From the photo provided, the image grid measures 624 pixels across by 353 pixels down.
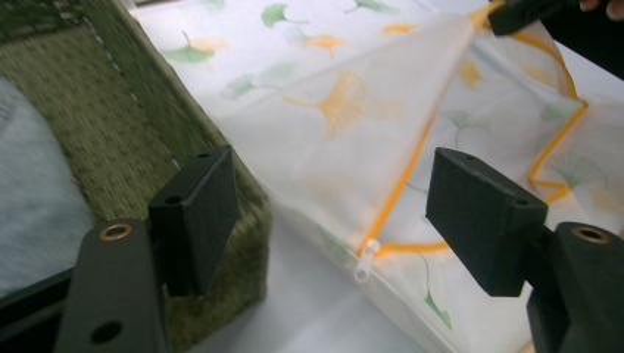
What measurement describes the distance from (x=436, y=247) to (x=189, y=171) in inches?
8.68

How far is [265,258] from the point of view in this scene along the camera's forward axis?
0.161 meters

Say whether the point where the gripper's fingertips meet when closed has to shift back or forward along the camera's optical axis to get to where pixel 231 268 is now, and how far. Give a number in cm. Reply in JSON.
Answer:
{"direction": "forward", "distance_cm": 3.3}

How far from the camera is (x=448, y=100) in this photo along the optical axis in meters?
0.355

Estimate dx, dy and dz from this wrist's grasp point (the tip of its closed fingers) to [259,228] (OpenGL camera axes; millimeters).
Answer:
(-32, -20, -24)

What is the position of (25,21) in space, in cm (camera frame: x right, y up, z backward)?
(-30.0, 16.3, -33.3)

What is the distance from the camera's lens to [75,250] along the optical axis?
0.179 m

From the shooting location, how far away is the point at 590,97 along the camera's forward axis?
0.388m

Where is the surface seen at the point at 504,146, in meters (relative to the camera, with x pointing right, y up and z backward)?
(0.195, 0.031, -0.322)

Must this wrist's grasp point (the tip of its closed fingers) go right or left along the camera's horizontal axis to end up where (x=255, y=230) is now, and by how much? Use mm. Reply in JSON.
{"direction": "left", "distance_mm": 34}

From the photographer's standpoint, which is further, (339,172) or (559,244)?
(339,172)

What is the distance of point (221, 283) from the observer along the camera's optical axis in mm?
149

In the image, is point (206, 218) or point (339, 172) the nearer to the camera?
point (206, 218)

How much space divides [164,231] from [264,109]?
0.258 meters

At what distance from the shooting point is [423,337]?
0.702 feet

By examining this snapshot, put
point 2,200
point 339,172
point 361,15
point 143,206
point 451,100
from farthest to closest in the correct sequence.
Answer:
point 361,15 → point 451,100 → point 339,172 → point 143,206 → point 2,200

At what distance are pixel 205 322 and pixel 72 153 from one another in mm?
190

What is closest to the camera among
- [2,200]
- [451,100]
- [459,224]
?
[459,224]

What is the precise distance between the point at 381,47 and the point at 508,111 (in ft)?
0.543

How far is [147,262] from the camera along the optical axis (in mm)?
61

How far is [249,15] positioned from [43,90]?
241mm

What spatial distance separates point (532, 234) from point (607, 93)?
46.7 centimetres

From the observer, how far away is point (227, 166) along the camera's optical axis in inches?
3.78

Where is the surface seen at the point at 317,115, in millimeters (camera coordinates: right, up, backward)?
(5, 61, -321)

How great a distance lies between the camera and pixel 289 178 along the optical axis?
0.275 metres

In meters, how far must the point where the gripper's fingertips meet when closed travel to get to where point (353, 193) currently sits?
0.162
